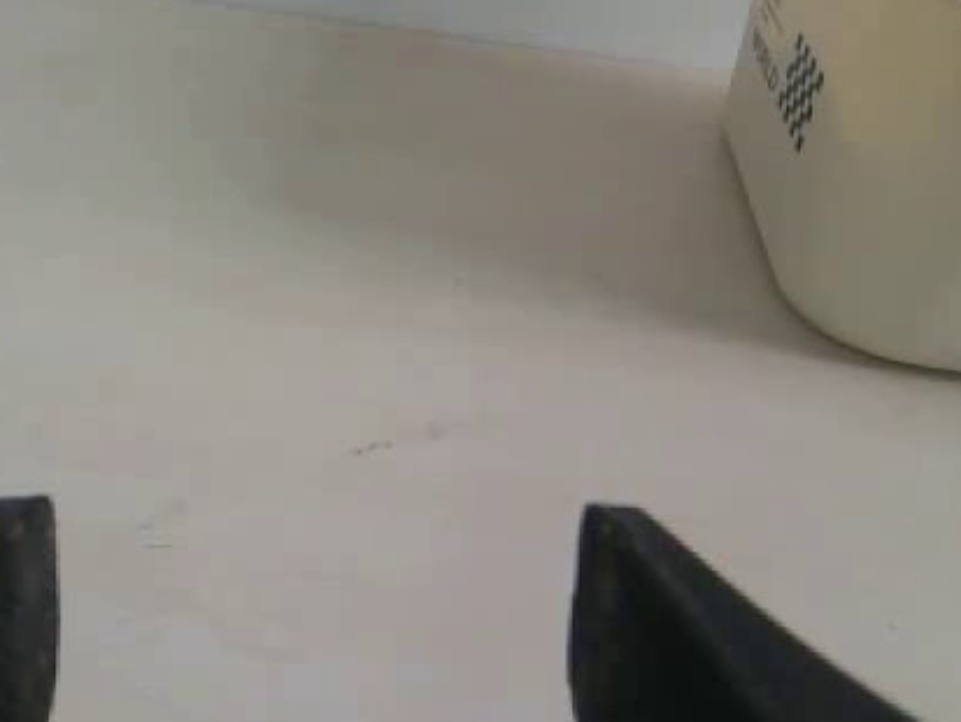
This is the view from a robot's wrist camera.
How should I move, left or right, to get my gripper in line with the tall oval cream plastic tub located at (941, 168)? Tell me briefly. Should be right.
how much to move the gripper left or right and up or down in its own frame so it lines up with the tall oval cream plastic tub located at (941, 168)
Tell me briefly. The gripper should go 8.2 in right and 1.2 in down.
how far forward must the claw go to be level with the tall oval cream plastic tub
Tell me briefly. Close to 11.0 in.
